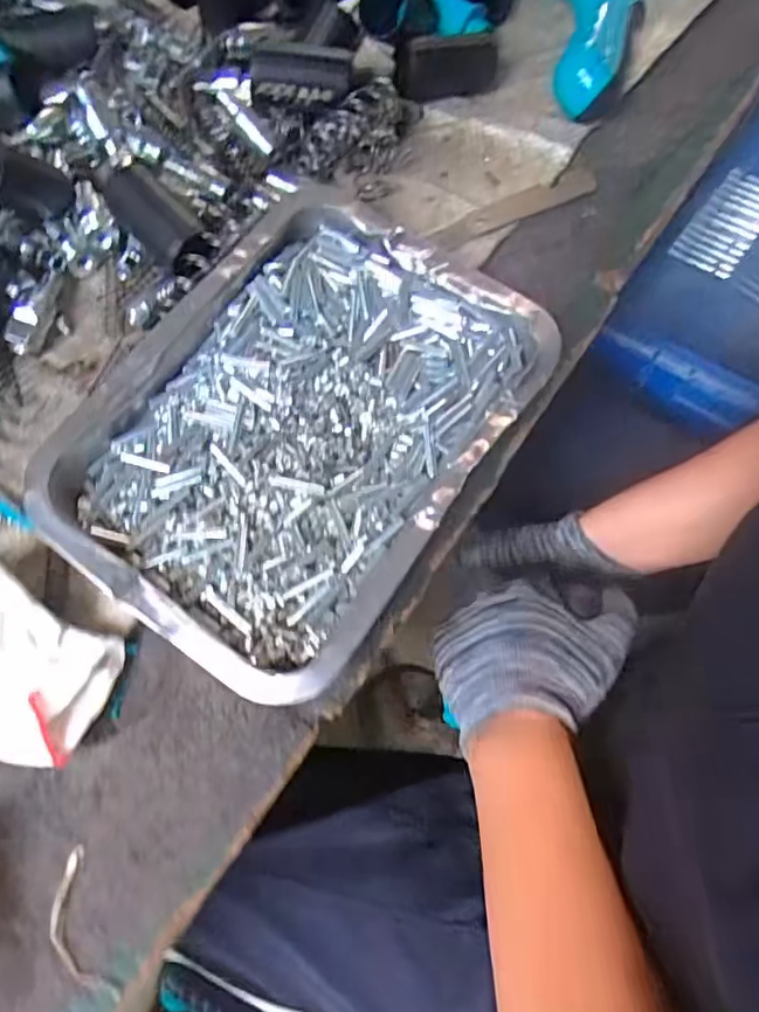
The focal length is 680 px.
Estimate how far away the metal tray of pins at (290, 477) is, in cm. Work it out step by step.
Edge pixels: (423, 244), (153, 633)
True size ≈ 25.2 cm
Size in the image = √((423 − 153)² + (633 − 244)²) = 474 px
Distance from the camera = focal length × true size ÷ size in the image = 680 × 25.2 ÷ 474 = 36.2 cm
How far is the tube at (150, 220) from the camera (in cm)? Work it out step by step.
Edge pixels: (111, 171), (202, 268)
True size ≈ 7.7 cm
Size in the image = √((202 − 111)² + (268 − 171)²) = 133 px
Distance from the camera = focal length × true size ÷ size in the image = 680 × 7.7 ÷ 133 = 39.4 cm
